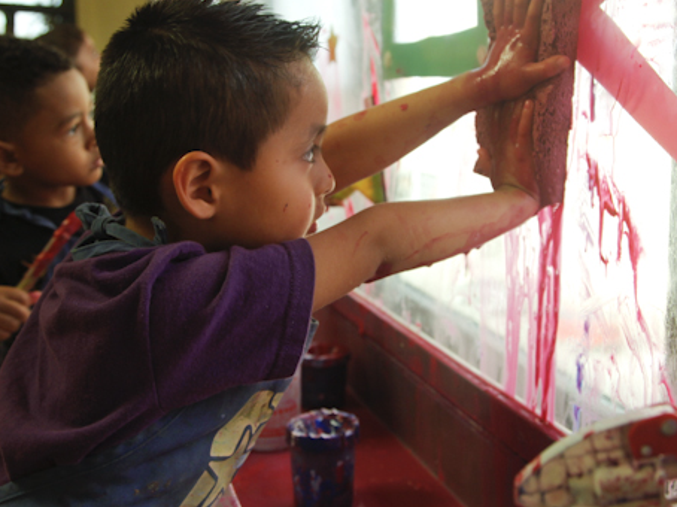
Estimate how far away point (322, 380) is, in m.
1.244
